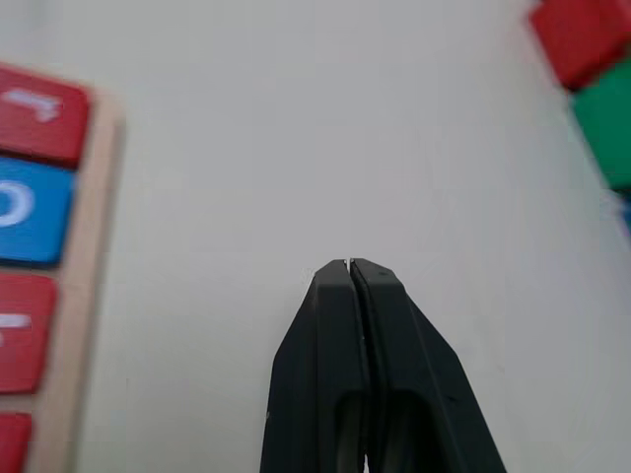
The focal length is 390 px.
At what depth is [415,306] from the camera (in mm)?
76

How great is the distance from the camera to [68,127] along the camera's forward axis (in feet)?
0.436

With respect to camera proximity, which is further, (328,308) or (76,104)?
(76,104)

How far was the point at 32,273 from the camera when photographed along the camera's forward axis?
0.374ft

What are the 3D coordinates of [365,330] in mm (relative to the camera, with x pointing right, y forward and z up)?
(10, 71, -17)

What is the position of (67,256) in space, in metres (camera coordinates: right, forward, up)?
(-0.076, 0.121, -0.006)

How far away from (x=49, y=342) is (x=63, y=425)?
0.023 m

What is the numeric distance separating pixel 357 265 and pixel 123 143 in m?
0.111

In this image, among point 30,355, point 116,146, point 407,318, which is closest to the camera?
point 407,318

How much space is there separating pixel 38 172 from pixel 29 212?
0.045 feet

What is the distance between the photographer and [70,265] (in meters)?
0.121

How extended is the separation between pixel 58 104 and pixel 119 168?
0.028 metres

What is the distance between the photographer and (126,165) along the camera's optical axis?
0.148 metres

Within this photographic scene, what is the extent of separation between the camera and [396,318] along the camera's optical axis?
70 mm

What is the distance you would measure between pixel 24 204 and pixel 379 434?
4.71 inches

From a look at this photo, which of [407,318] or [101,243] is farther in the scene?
[101,243]

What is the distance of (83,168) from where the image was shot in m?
0.135

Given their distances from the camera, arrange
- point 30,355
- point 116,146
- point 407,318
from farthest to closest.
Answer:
1. point 116,146
2. point 30,355
3. point 407,318

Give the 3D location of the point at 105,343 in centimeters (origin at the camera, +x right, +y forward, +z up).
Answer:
(-6.4, 12.1, -3.4)

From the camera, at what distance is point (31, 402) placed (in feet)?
0.344

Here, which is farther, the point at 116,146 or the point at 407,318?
the point at 116,146

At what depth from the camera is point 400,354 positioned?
0.064 metres
